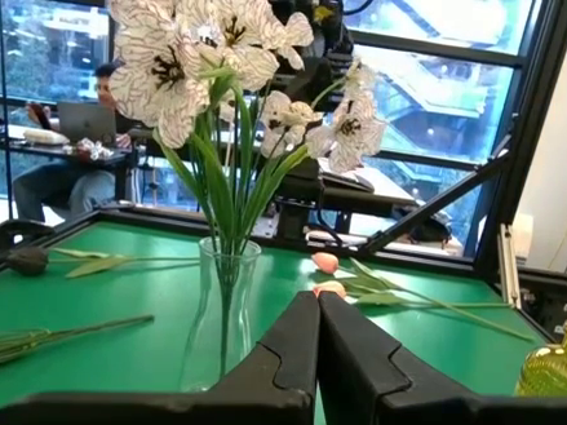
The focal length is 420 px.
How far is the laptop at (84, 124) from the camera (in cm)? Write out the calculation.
Real size ≈ 29.1 cm
Endpoints: (60, 123), (115, 126)
Size in pixels = √((115 - 60)² + (126 - 123)²) = 55 px
Depth = focal length × real size / size in pixels = 420 × 29.1 / 55 = 222.2 cm
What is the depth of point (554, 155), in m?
2.993
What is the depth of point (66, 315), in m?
0.471
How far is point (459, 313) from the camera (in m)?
0.637
